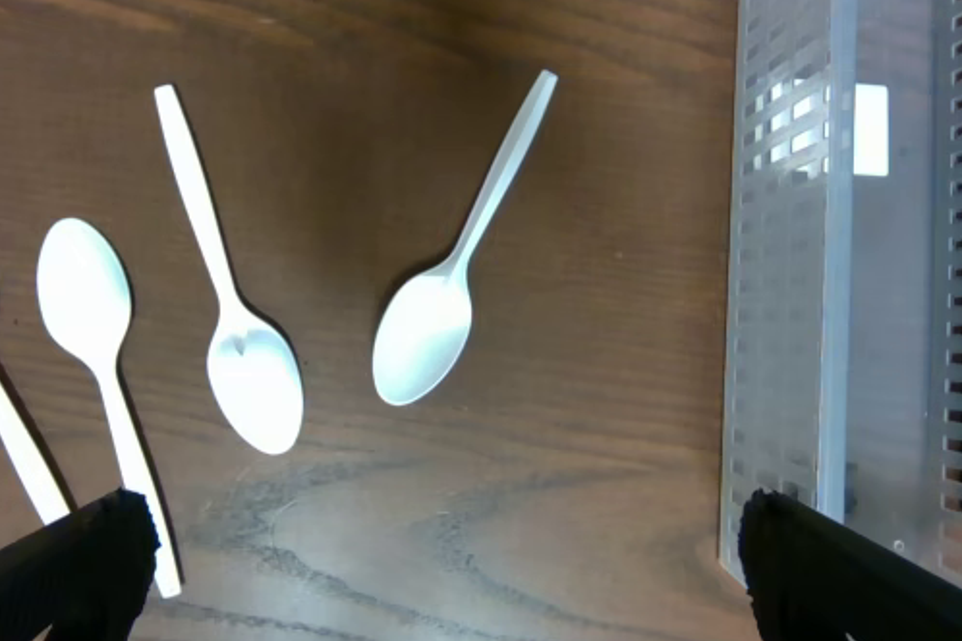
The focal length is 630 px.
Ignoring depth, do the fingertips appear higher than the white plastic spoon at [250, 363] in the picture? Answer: no
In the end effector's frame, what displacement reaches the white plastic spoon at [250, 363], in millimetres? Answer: left 84, then down 73, then forward 165
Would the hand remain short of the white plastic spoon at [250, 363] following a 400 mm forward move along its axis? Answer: no
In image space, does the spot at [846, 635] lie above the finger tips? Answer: no
